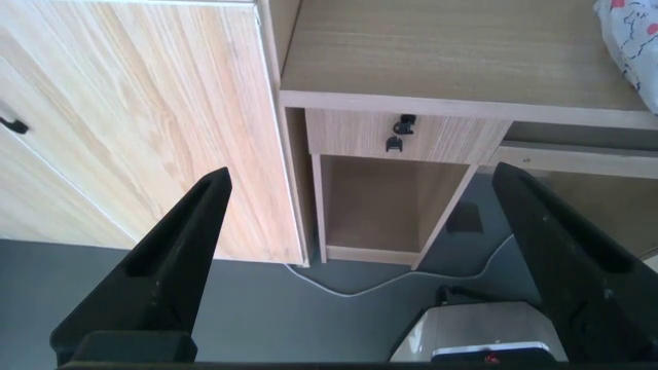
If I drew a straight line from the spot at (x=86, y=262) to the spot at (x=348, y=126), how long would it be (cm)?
102.0cm
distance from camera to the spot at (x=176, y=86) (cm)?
44.9cm
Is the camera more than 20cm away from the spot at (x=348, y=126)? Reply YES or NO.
YES
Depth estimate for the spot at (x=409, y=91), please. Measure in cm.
43.5cm
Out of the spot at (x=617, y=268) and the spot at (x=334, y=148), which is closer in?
the spot at (x=617, y=268)
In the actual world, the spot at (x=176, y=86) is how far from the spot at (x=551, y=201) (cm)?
46.2cm
